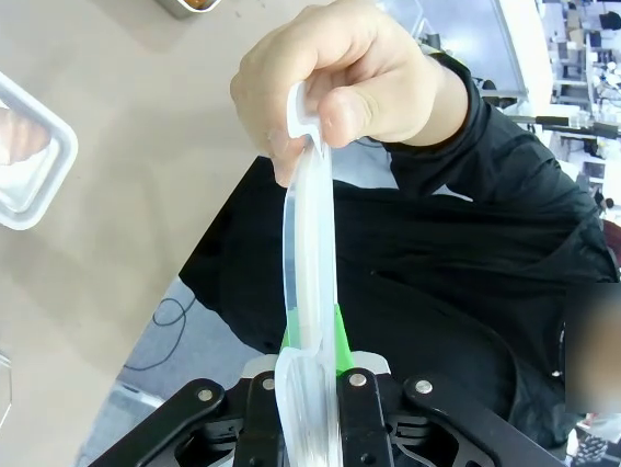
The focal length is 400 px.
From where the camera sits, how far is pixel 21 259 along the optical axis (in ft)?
1.346

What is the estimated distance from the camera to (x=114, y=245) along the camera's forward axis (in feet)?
1.646

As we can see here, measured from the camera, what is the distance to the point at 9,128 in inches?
13.64

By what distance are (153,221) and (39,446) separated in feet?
1.275

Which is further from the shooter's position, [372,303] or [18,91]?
[372,303]

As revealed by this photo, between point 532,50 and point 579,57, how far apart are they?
4.271m

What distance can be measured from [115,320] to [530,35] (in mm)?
2166

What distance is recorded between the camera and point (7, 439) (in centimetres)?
39.5

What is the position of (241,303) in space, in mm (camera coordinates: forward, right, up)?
(634, -111, -112)

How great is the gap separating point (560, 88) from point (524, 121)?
186.21 inches

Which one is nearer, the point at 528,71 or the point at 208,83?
the point at 208,83

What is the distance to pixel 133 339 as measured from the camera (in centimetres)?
53.6

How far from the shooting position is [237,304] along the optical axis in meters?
0.642

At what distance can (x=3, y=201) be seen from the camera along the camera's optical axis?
38.5 cm

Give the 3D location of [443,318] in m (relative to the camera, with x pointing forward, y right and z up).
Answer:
(0.449, 0.157, -0.100)

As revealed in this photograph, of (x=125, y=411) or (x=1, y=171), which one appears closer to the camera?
(x=1, y=171)

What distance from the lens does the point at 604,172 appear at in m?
4.198
